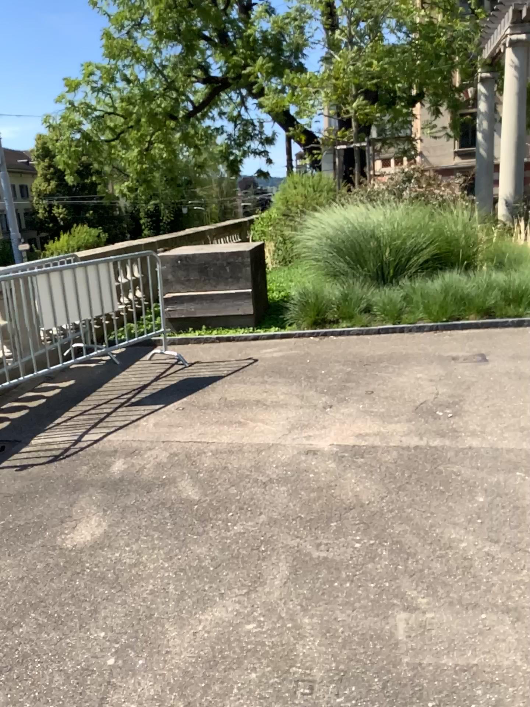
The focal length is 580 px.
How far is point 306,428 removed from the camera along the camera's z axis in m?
3.75

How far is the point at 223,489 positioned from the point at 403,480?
3.09 ft

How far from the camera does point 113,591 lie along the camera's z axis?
232 centimetres

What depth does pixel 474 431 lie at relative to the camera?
3465mm

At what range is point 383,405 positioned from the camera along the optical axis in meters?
3.95

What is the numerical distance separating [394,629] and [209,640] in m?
0.63

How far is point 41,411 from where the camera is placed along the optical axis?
15.0 ft

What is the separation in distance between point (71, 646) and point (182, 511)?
93 centimetres

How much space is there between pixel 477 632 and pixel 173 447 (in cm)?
220

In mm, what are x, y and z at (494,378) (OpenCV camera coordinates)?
(1687, 239, 4223)

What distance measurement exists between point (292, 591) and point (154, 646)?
0.54 m

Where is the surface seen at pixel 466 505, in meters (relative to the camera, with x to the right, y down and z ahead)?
(0.94, 0.74, 2.67)

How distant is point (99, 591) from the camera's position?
2.33 meters

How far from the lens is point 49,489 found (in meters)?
3.26

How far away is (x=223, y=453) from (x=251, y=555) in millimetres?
1109

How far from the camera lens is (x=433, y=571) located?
2227 millimetres

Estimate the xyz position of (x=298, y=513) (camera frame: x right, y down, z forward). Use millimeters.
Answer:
(164, 804, 2760)

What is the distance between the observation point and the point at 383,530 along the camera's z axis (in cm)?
254
